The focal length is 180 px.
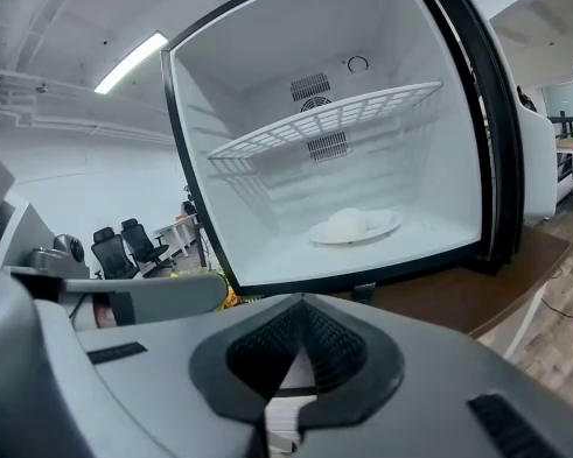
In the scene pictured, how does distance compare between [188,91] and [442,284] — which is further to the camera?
[188,91]

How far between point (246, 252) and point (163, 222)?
3.93 m

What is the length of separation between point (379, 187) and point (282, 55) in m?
0.36

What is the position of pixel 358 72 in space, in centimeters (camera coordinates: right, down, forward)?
(15.4, -34.8, 28.4)

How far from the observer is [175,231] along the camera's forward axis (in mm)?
3250

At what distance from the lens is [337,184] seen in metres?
0.39

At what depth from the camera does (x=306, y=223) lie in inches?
17.57

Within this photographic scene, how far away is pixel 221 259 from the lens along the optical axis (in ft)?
0.95

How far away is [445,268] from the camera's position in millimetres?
202

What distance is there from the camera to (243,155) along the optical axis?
0.34 metres

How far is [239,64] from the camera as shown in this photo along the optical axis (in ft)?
0.87

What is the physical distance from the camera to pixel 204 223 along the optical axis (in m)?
0.27

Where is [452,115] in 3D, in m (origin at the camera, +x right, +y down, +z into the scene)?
(0.210, -0.142, 0.140)

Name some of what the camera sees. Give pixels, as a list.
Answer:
- door (473, 92)
- wire shelf (320, 125)

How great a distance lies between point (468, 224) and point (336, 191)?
278 millimetres

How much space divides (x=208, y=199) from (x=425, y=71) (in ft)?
1.24

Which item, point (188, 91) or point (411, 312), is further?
point (188, 91)

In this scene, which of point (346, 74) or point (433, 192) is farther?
point (346, 74)
